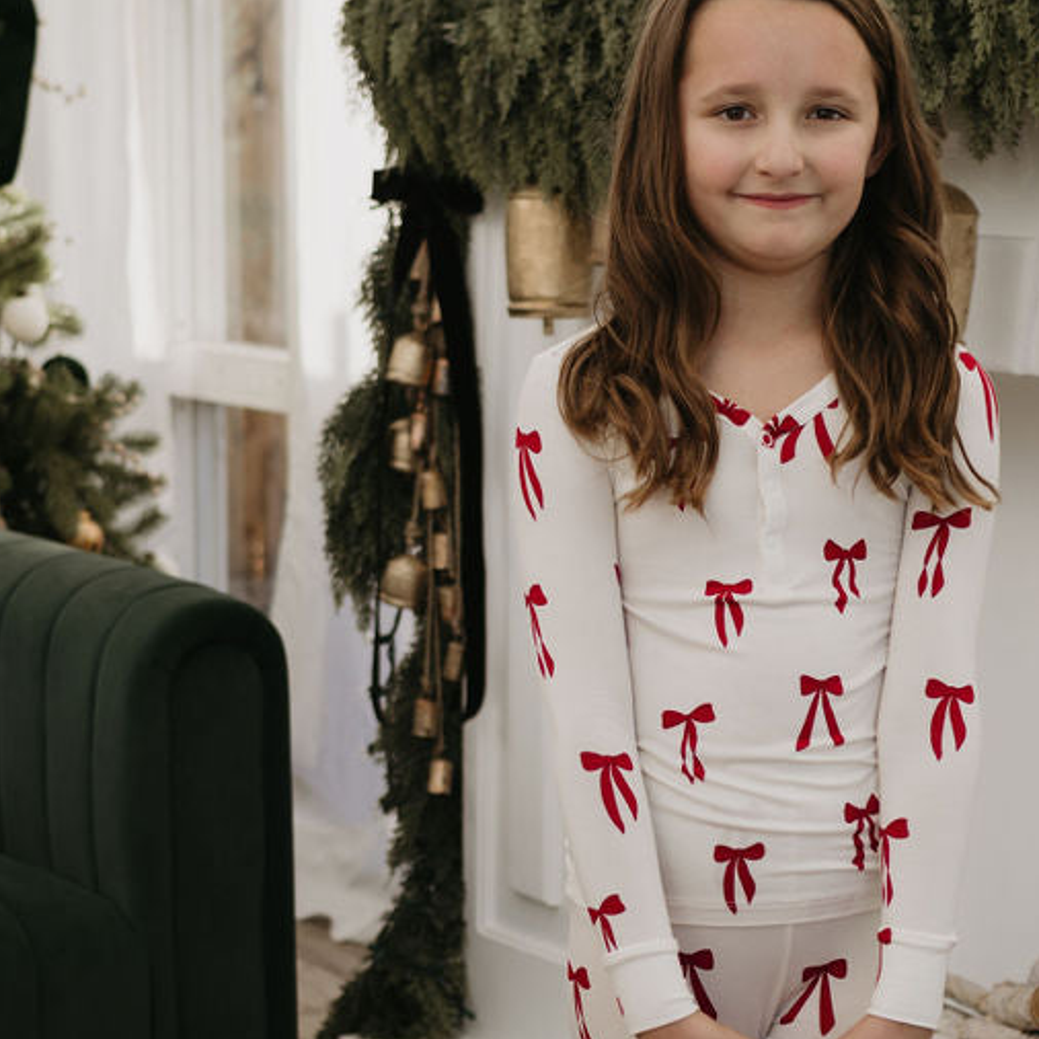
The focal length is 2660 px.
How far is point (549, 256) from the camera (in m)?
3.00
